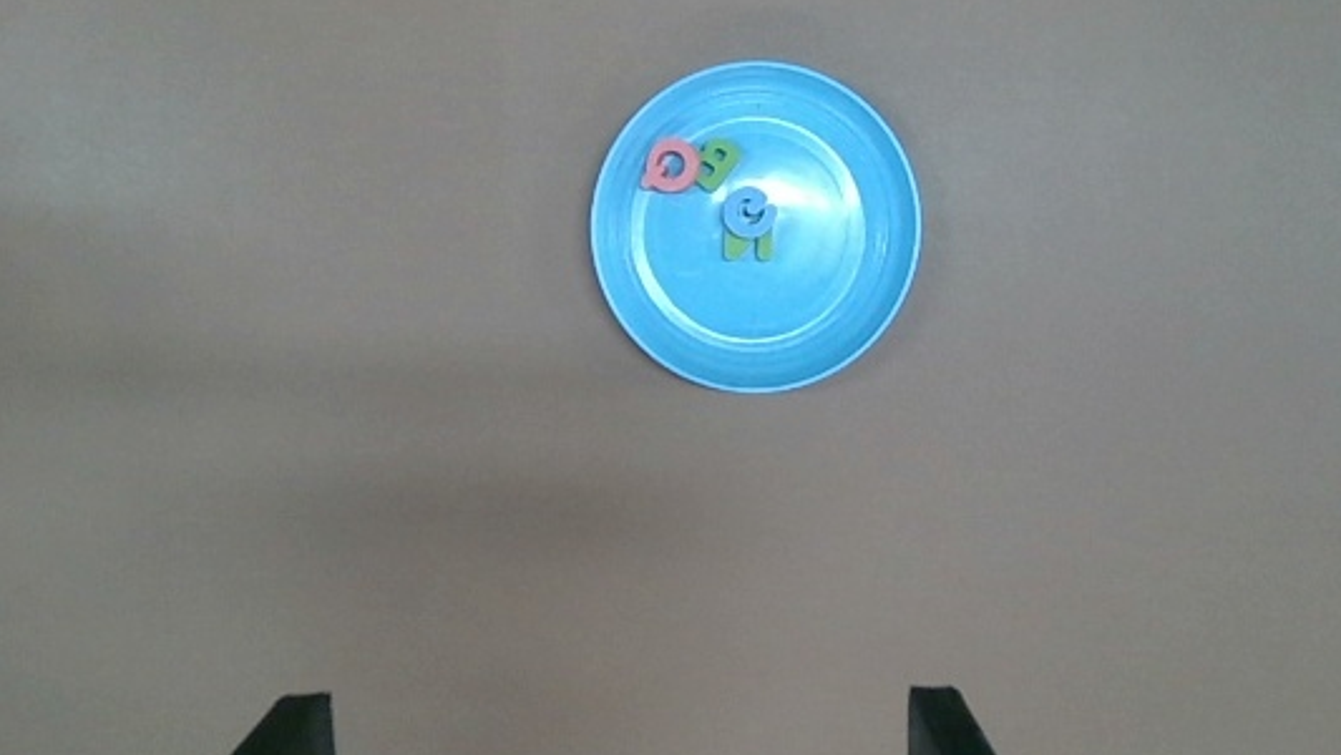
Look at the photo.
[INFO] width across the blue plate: 19.8 cm
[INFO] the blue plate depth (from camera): 60.5 cm
